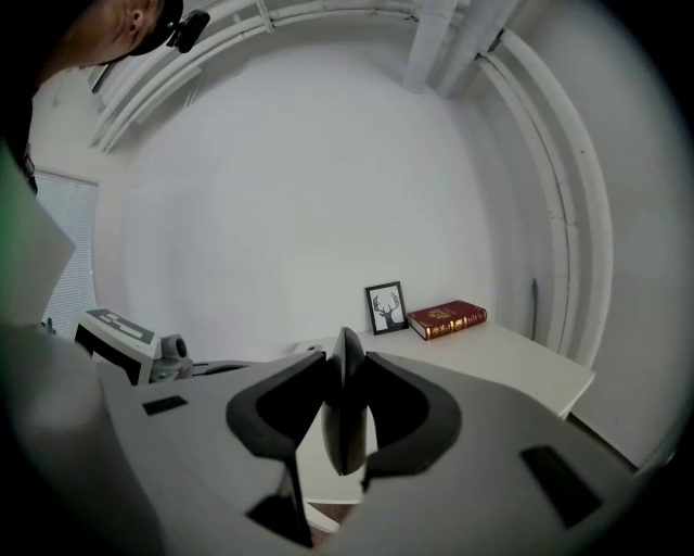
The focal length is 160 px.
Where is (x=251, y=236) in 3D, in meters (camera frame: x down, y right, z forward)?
(-0.171, -0.449, 0.689)

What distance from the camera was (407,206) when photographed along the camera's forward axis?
659 millimetres

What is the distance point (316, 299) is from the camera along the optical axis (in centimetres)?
69.9

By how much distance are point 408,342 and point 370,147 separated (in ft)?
2.755

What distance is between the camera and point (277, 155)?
65.8cm

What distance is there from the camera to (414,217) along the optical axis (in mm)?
661

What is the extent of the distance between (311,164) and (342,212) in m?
0.274

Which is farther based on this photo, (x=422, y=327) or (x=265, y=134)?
(x=265, y=134)

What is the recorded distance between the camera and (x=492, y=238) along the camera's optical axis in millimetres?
648

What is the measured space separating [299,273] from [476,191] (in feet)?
3.070

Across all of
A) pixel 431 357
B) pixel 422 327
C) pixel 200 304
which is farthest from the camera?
pixel 200 304

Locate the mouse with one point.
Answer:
[344,436]

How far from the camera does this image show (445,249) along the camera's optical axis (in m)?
0.665

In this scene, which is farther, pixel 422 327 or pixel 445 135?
pixel 445 135

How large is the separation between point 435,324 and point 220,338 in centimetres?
104.3

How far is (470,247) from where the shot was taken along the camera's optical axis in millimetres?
658

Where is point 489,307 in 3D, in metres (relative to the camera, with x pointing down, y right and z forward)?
(0.179, 0.725, 0.672)

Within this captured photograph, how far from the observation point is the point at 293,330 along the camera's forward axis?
711mm
